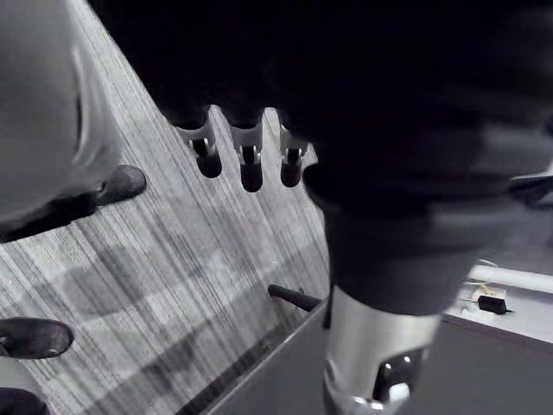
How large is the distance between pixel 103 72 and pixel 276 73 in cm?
59.2

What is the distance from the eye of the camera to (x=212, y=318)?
0.634 meters

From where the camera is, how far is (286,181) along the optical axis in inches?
7.48

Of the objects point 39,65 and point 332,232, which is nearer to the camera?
point 332,232

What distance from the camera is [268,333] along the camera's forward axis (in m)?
0.722

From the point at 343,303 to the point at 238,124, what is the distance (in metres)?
0.107

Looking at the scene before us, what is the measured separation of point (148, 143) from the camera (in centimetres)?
54.1

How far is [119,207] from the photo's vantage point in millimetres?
519

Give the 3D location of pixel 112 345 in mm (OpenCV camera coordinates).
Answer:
(-341, 257, 520)

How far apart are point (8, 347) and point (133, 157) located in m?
0.379

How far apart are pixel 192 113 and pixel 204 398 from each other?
72.8 cm

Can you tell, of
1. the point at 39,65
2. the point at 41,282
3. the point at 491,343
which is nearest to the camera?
the point at 39,65

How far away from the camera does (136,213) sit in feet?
1.756

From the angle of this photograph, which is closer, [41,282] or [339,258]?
[339,258]

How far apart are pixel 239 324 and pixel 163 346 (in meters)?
0.180

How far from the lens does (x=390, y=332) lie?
0.090m

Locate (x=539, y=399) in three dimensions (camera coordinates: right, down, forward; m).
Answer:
(0.227, 0.162, 0.226)

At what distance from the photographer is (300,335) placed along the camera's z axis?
0.420m

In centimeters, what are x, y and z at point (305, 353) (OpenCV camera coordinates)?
(3.2, 20.1, 38.4)

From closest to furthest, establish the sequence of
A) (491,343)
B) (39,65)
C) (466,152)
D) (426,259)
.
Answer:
(466,152), (426,259), (39,65), (491,343)

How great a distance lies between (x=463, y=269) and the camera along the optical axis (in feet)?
0.277

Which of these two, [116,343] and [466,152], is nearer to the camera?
[466,152]
